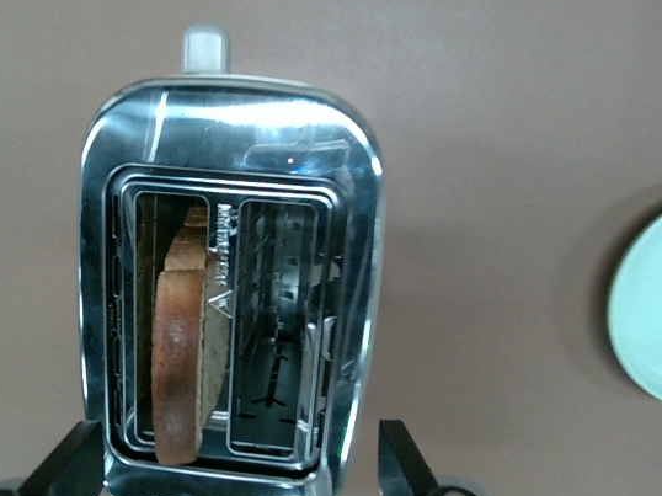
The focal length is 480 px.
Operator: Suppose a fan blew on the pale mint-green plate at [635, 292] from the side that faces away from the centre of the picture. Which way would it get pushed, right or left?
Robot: Left.
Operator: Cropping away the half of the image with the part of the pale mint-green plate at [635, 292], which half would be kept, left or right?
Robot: Left.
